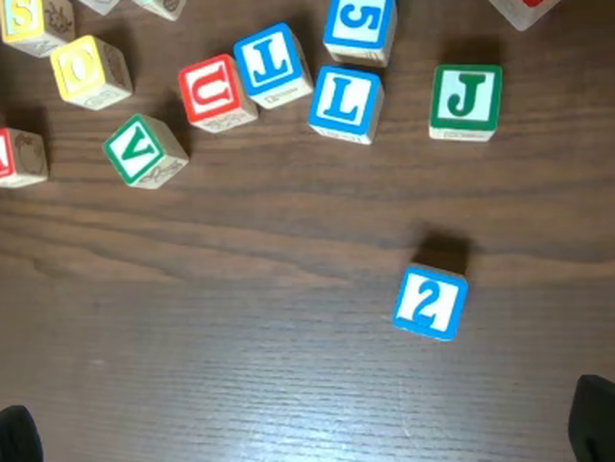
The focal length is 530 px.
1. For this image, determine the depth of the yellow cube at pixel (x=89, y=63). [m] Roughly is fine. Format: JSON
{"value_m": 0.29}
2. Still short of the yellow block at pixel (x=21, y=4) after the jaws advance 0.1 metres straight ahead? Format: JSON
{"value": true}
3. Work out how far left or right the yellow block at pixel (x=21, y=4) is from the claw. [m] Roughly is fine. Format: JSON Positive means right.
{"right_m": -0.16}
